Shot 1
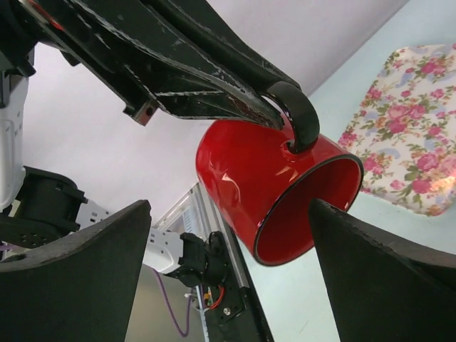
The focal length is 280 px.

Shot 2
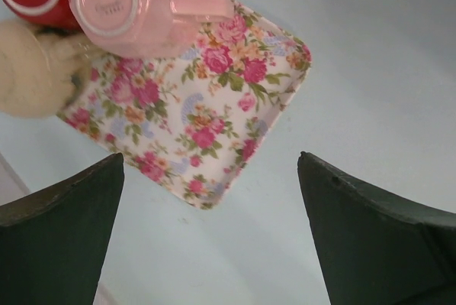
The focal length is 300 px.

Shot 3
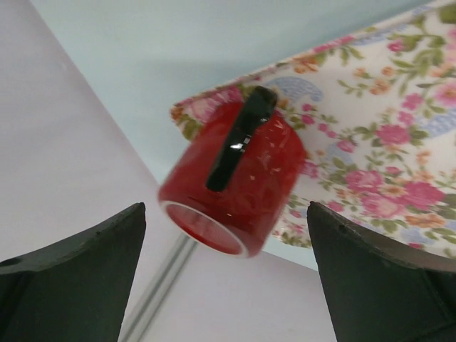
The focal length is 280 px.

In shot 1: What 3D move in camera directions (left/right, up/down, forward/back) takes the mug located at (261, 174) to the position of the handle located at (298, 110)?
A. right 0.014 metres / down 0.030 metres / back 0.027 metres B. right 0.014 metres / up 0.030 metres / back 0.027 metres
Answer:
B.
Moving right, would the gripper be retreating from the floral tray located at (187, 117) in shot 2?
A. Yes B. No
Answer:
A.
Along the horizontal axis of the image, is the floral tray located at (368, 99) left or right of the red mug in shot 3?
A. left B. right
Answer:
B.
